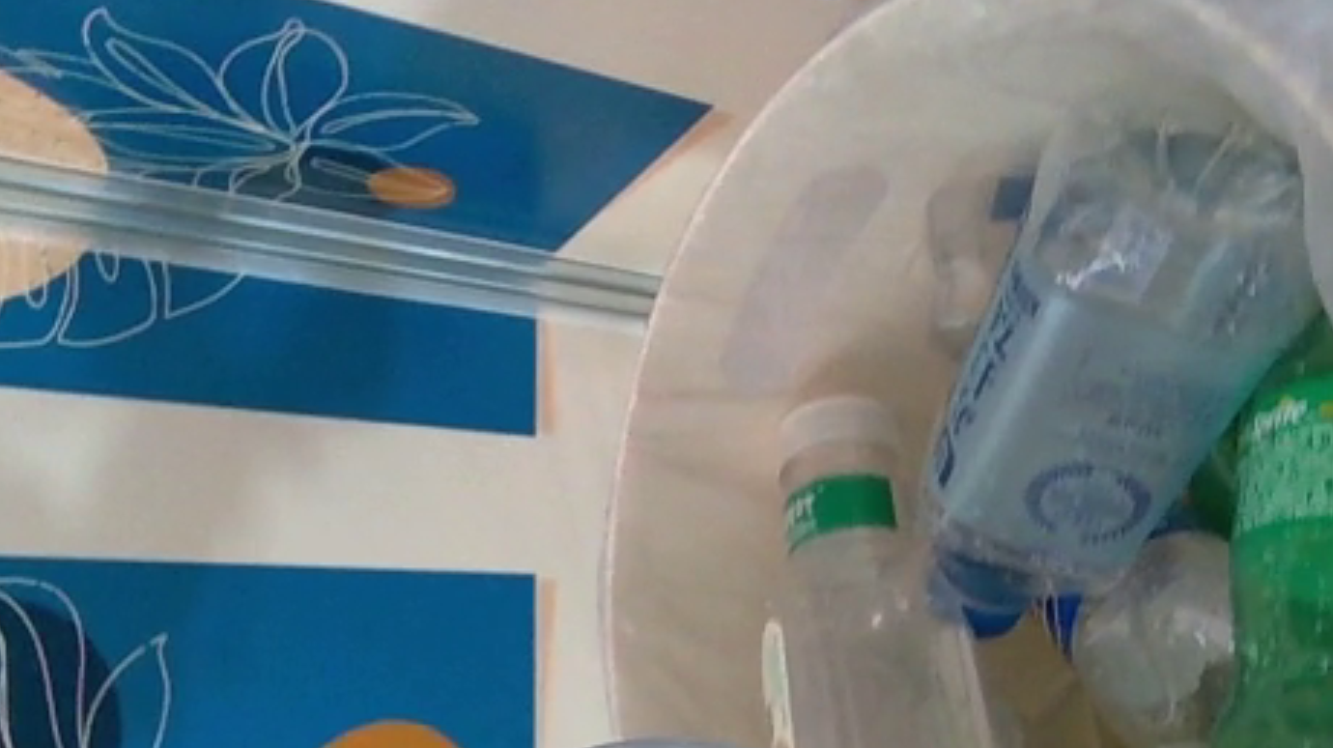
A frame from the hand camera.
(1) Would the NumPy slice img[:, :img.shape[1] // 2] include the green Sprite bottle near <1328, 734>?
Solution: No.
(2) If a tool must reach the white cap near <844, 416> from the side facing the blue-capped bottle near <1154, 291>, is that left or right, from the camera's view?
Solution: Right.
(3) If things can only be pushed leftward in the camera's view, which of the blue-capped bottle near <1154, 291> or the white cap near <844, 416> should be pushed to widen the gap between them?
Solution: The white cap.
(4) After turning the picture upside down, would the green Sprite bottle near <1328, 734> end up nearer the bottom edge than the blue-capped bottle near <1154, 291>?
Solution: No.
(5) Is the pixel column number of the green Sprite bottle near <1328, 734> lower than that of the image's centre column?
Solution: No.
